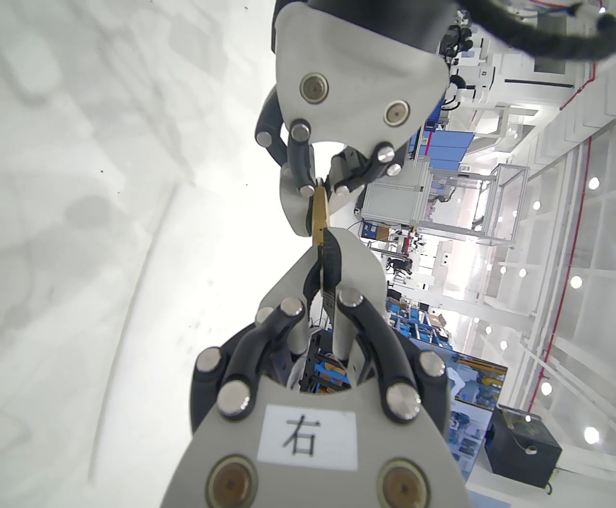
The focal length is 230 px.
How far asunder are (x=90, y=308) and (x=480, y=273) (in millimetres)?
6942

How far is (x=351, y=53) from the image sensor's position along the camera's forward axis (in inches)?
4.16

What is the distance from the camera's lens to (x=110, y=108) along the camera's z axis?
0.151 meters

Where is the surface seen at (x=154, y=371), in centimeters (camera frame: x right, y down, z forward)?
(-16.4, 13.2, 22.0)

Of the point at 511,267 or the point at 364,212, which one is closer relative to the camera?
the point at 364,212

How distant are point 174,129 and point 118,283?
14.0cm

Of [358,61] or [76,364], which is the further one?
[76,364]

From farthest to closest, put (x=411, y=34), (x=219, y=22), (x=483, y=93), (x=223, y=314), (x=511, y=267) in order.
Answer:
1. (x=511, y=267)
2. (x=483, y=93)
3. (x=223, y=314)
4. (x=219, y=22)
5. (x=411, y=34)

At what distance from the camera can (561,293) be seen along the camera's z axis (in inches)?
164.17

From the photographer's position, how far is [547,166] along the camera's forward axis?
4898 millimetres

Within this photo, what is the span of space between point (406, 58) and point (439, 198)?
301.8cm

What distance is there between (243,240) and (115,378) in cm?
18.9

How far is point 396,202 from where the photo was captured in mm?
2769

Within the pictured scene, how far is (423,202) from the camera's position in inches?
103.60

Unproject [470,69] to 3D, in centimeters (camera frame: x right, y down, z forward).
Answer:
(202.4, -226.8, 291.1)

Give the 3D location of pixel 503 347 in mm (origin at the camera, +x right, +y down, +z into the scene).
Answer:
(4391, 2478, 5231)

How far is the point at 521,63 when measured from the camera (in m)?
4.559

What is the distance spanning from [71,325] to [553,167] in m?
7.212

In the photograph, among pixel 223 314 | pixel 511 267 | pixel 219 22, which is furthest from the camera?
pixel 511 267

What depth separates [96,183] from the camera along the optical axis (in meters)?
0.154

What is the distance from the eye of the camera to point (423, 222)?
265.4cm

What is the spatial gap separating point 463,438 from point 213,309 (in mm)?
2411
